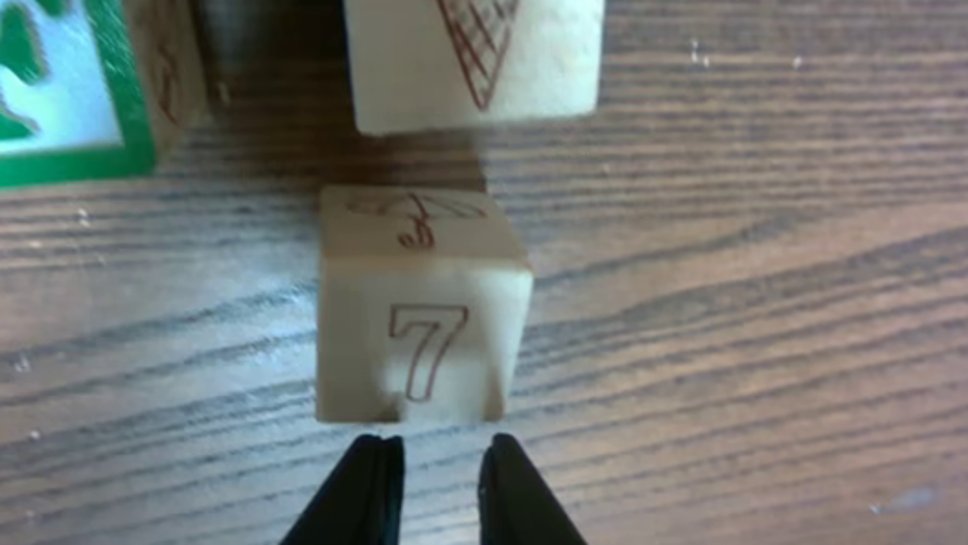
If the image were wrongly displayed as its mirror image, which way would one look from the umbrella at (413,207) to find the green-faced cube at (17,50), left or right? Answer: right
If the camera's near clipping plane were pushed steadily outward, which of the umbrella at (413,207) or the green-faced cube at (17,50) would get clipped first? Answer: the green-faced cube
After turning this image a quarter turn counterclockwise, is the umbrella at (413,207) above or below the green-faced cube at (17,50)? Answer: above
